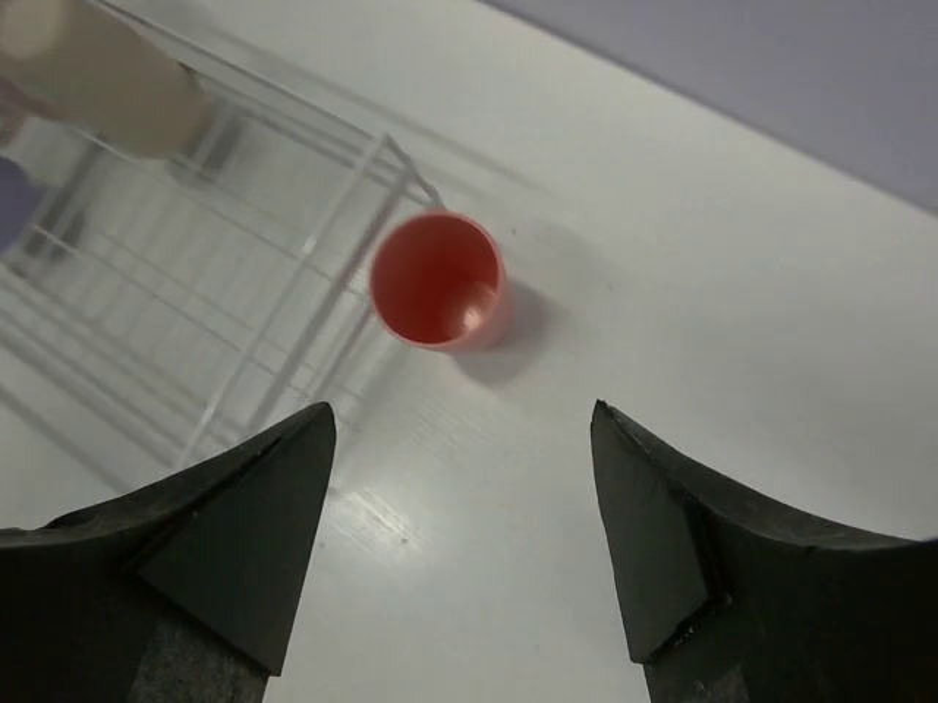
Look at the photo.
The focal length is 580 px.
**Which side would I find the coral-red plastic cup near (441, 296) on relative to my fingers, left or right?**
Left.

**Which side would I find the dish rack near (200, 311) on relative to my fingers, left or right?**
Left.

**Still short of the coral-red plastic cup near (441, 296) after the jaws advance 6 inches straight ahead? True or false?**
True.

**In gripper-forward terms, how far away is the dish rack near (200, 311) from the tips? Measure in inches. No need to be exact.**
10 inches.

